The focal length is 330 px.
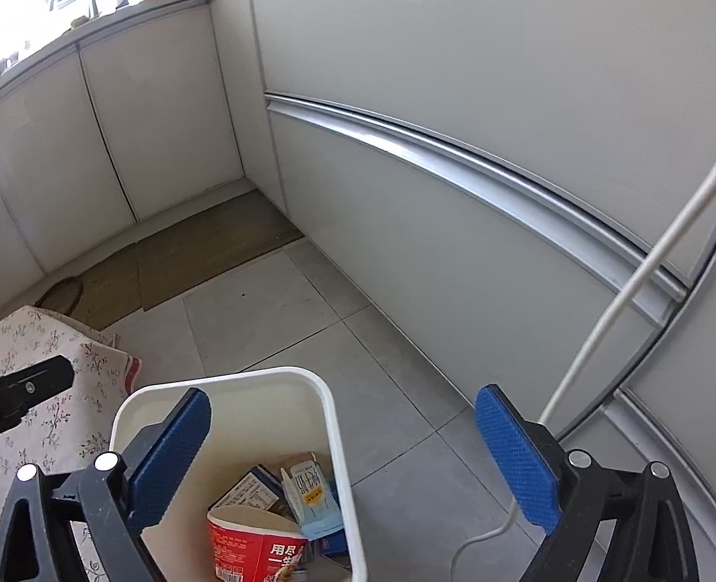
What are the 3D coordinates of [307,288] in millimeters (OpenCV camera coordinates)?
(-114, -5, 746)

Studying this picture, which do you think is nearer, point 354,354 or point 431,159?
point 431,159

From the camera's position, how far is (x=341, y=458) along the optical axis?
227mm

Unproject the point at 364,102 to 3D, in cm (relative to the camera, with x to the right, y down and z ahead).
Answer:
(1.0, -22.0, 34.4)

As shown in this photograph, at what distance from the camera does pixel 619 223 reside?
6.49 inches

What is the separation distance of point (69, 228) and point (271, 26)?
87.7 centimetres

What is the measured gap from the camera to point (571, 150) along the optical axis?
176mm

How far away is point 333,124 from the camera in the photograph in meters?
0.425

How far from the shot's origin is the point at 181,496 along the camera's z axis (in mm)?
304

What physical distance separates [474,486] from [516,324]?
0.293 metres

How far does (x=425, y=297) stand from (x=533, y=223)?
0.213 metres

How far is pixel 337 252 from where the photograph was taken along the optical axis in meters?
0.631

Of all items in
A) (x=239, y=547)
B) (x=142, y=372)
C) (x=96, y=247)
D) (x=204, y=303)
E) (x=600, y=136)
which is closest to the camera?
(x=600, y=136)

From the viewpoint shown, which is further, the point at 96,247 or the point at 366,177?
the point at 96,247

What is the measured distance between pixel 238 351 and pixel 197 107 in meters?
0.746

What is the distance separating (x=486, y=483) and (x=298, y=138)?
0.658 metres

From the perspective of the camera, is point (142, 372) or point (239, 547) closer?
point (239, 547)

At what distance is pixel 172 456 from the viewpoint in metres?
0.072

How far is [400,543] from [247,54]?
0.942 metres

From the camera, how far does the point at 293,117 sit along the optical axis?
0.522m

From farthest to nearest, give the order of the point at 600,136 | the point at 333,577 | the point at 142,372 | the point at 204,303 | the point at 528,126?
the point at 204,303 → the point at 142,372 → the point at 333,577 → the point at 528,126 → the point at 600,136

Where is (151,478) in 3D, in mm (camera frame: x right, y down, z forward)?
(-50, 46, 60)

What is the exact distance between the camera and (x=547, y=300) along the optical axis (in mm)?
250
